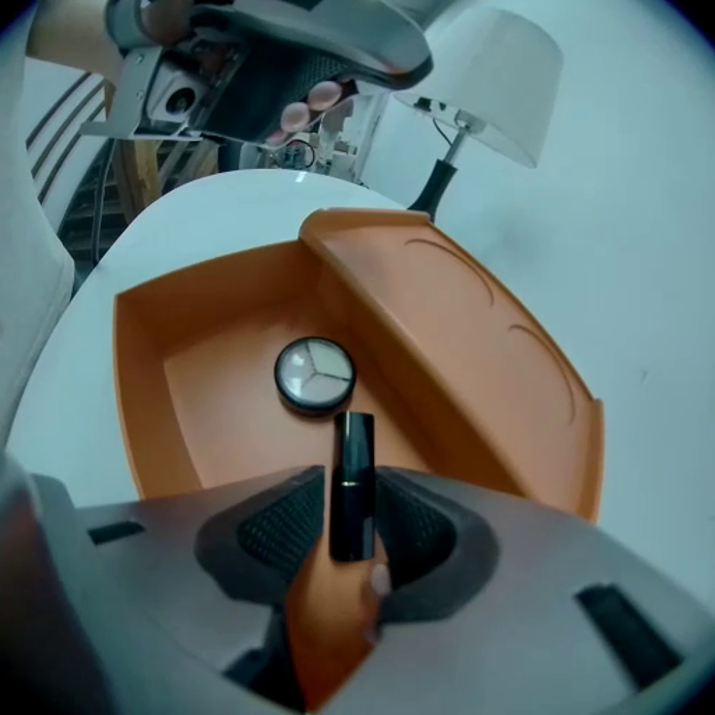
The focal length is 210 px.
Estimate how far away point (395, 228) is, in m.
0.156
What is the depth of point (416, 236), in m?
0.160
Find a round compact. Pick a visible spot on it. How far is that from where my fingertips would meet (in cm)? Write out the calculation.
Where the fingertips would meet: at (337, 458), depth ≈ 10.7 cm
Round compact: at (313, 370), depth ≈ 12.5 cm
Forward = object depth - fingertip depth = 12.5 - 10.7 = 1.8 cm
Right of the fingertips ≈ -1.5 cm
Down from the fingertips ≈ -4.6 cm
Distance = √(forward² + right² + down²) = √(1.8² + (-1.5)² + (-4.6)²) = 5.2 cm
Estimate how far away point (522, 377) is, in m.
0.108
